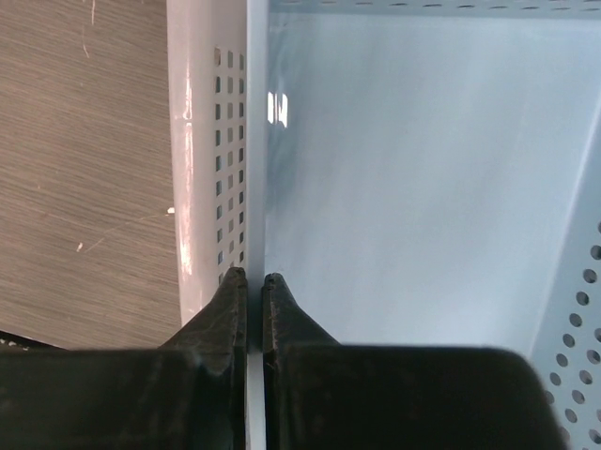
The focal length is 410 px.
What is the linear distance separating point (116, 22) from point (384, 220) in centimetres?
22.1

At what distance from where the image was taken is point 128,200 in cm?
29.7

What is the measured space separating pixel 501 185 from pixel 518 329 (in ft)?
0.34

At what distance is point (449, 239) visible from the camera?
27.6 centimetres

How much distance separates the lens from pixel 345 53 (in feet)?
0.69

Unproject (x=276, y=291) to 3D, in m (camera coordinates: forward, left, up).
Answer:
(0.117, 0.007, -0.019)

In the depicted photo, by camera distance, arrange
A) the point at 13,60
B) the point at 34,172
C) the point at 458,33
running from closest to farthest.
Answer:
the point at 458,33
the point at 13,60
the point at 34,172

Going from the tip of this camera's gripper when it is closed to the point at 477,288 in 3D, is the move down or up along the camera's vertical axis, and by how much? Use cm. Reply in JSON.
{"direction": "down", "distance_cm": 2.3}

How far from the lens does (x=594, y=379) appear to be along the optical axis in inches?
10.19

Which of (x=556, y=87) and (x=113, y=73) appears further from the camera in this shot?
(x=113, y=73)

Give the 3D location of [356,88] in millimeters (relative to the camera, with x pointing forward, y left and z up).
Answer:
(222, -29, 73)

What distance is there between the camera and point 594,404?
0.26 meters

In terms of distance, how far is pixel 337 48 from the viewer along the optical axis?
20.7 cm

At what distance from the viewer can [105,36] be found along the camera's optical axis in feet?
0.87

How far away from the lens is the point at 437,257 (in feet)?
0.92

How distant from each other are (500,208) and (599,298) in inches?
2.93

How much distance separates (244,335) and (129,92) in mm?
249

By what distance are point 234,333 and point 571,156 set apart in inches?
9.74

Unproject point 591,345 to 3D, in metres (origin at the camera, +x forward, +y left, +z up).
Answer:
(0.259, -0.176, -0.073)

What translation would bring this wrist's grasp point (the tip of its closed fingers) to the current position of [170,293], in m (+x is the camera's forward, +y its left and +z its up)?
(0.172, 0.090, -0.036)

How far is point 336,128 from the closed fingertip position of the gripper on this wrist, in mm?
112

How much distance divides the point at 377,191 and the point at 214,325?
17.9 cm

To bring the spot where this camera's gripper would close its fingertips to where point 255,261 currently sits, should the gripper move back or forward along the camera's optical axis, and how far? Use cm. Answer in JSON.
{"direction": "back", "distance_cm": 2.6}

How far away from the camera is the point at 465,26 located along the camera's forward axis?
0.22 meters

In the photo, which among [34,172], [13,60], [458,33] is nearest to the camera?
[458,33]

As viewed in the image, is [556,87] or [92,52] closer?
[556,87]

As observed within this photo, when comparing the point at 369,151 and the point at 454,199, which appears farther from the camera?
the point at 454,199
